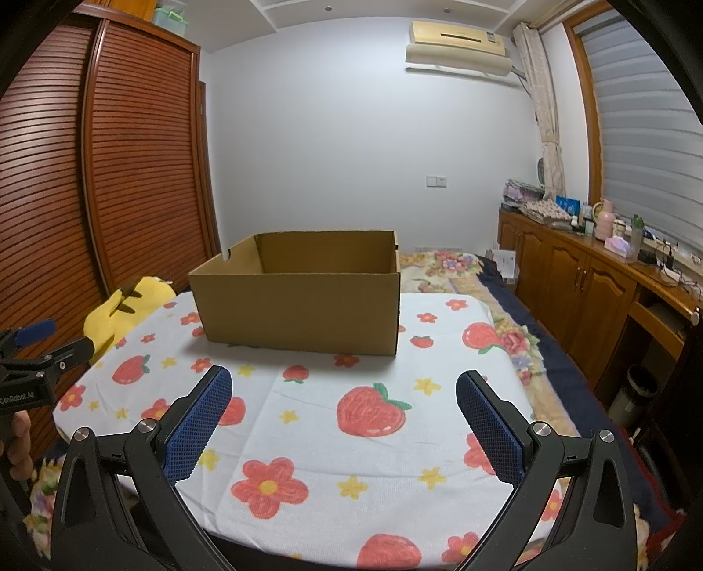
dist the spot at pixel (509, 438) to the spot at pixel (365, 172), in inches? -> About 87.4 in.
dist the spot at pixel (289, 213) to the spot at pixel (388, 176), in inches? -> About 35.3 in.
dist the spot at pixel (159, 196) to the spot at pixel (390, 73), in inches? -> About 75.6 in.
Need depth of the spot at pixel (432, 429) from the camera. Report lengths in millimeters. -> About 243 mm.
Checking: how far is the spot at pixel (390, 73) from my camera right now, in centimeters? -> About 163.4 cm.
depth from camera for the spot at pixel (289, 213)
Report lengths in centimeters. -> About 224.7 cm.
